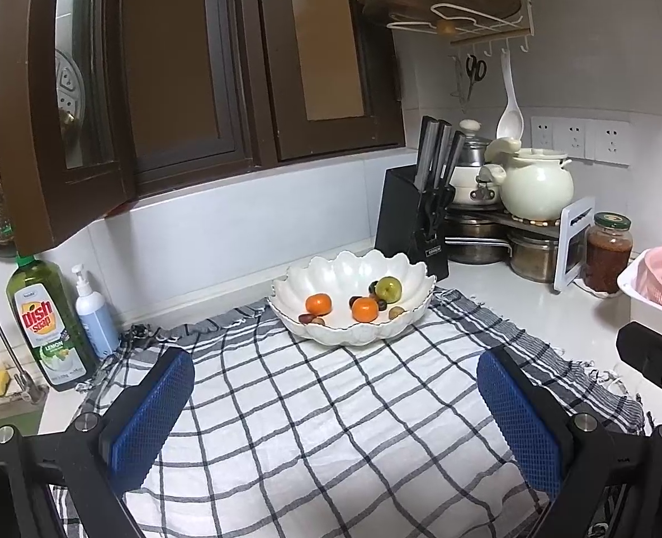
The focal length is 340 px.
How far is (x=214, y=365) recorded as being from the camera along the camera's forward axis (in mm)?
518

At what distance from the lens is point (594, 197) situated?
1.902 ft

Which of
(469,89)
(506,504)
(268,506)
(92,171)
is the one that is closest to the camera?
(506,504)

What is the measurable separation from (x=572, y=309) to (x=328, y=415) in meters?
0.467

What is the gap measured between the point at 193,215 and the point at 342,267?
31.3 cm

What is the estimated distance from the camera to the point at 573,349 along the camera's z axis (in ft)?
1.372

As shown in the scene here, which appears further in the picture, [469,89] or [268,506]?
[469,89]

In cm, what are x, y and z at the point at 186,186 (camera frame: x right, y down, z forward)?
(-29.6, -16.6, 64.6)

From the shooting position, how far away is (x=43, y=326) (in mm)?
411

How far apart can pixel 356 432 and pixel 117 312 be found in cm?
50.4

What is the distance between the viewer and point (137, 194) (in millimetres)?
622

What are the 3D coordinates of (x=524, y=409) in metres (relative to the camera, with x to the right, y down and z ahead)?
(0.052, 0.039, 0.078)

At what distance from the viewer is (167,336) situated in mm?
580

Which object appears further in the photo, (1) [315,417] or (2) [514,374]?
(1) [315,417]

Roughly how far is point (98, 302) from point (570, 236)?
854 mm

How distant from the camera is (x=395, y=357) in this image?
19.43 inches

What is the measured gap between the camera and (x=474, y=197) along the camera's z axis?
689 millimetres

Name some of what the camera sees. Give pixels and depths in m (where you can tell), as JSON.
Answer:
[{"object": "checked cloth", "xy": [316, 453], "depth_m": 0.347}, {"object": "tap", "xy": [6, 344]}, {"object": "white scalloped bowl", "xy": [351, 329], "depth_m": 0.464}, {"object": "green fruit", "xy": [387, 288], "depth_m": 0.607}, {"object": "dish soap bottle", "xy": [48, 319], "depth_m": 0.416}, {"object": "knife block", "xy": [408, 223], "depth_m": 0.641}]
